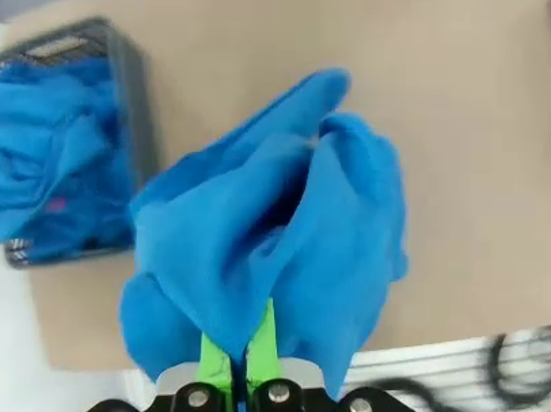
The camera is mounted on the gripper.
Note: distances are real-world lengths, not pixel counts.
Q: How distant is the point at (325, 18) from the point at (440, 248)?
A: about 13.7 in
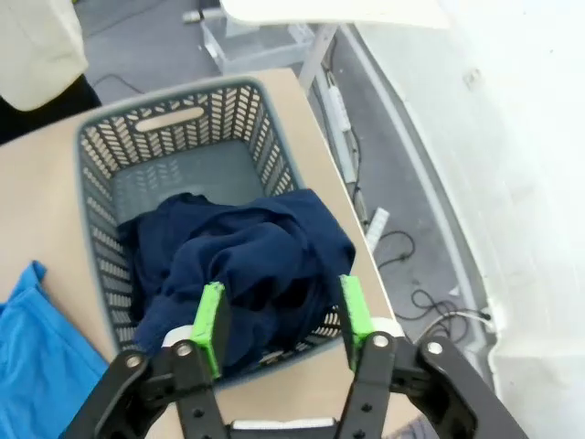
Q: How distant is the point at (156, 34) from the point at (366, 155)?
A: about 53.1 in
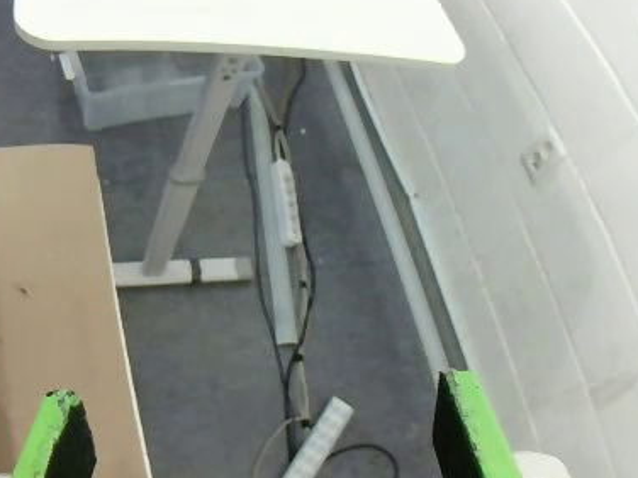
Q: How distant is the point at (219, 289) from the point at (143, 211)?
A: about 11.2 in
